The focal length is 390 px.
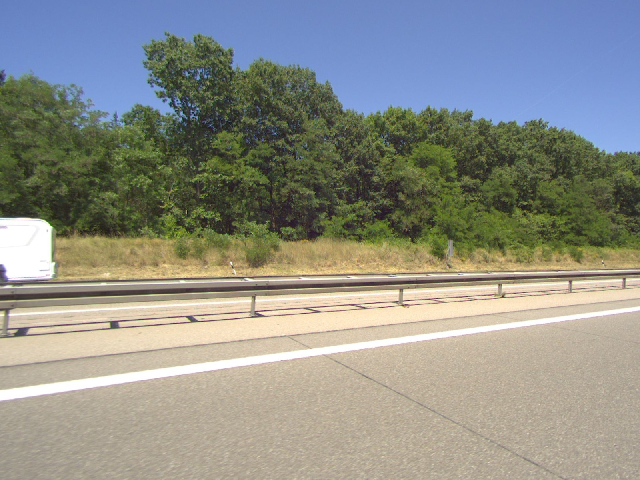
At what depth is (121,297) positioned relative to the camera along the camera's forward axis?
6.58 meters

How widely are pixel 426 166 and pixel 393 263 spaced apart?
20.5 m

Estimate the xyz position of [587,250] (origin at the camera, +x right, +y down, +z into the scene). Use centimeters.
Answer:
(3719, 142, 5436)

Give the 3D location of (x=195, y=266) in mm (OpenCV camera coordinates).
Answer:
(-8547, 1727, 27103)

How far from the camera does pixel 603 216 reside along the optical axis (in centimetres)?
6929

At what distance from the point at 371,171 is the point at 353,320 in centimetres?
4321

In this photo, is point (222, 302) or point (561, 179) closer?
point (222, 302)

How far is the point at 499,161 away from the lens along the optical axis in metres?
69.2

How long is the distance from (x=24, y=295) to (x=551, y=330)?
8640 mm

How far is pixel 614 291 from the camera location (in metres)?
13.1

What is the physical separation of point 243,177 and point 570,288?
2997 cm

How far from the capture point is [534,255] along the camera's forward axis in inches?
1892

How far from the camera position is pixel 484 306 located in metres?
9.37

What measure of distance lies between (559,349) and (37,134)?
35.8 metres

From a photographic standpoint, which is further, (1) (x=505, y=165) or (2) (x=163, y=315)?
(1) (x=505, y=165)

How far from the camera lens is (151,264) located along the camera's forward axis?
26.0m

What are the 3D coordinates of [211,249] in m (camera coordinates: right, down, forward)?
(-7.94, 0.64, 28.84)

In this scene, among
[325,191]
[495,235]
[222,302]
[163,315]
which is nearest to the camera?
[163,315]

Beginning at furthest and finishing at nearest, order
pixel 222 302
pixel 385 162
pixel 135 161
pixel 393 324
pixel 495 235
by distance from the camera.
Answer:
1. pixel 385 162
2. pixel 495 235
3. pixel 135 161
4. pixel 222 302
5. pixel 393 324

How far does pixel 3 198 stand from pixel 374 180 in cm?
3565

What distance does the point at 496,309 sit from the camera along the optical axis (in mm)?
9150

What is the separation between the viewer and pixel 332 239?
35504 mm

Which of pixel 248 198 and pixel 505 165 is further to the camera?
pixel 505 165
